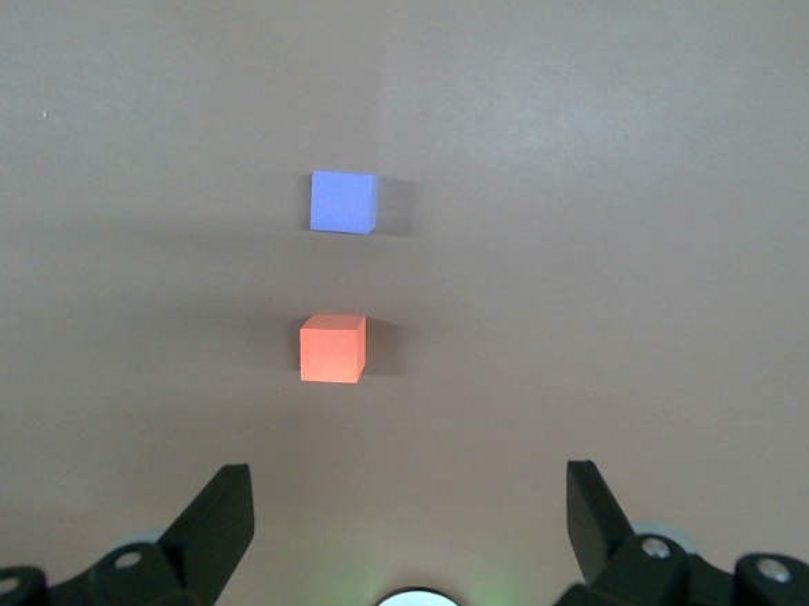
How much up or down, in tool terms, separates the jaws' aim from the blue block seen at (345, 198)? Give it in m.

Up by 0.095 metres.

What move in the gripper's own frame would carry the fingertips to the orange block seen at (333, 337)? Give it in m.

Left by 0.106 metres, down by 0.054 metres, forward by 0.413 metres.

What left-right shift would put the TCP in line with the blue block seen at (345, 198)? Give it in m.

Left by 0.087 metres.

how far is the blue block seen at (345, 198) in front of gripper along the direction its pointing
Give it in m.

0.398 metres.

